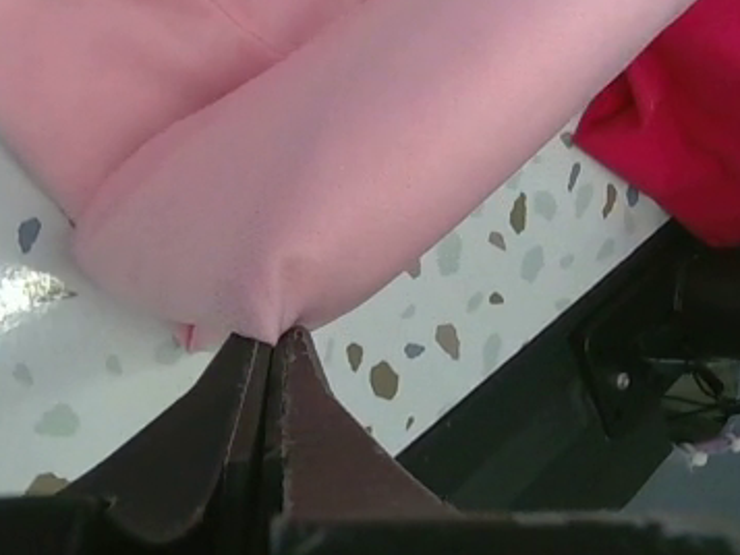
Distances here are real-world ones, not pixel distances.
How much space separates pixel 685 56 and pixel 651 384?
18.6 centimetres

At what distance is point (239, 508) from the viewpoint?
73 mm

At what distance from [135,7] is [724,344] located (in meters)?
0.35

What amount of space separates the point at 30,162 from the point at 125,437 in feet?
0.34

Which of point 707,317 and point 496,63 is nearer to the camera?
point 496,63

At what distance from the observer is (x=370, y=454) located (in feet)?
0.29

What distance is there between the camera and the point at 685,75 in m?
0.40

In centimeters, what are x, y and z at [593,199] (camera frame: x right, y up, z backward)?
(12.0, 4.2, -44.1)

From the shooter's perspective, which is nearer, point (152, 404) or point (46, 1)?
point (46, 1)

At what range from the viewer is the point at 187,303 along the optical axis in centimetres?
15.9

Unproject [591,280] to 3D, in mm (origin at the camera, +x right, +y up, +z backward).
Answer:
(119, -1, -447)

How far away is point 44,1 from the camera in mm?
250

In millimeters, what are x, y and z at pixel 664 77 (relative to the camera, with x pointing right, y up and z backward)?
(146, 100, -403)

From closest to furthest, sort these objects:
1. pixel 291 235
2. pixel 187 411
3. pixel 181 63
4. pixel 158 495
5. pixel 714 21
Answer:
pixel 158 495 < pixel 187 411 < pixel 291 235 < pixel 181 63 < pixel 714 21

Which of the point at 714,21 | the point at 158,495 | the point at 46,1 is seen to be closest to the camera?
the point at 158,495

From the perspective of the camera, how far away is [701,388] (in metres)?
0.50

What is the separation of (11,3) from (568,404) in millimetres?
330

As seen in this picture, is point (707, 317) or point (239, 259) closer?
point (239, 259)

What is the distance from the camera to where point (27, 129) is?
0.25 m

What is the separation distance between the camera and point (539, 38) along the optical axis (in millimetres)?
156

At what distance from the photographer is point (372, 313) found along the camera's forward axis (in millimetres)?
352

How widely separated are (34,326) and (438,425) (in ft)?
0.63

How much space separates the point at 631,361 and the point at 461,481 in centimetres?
12.8
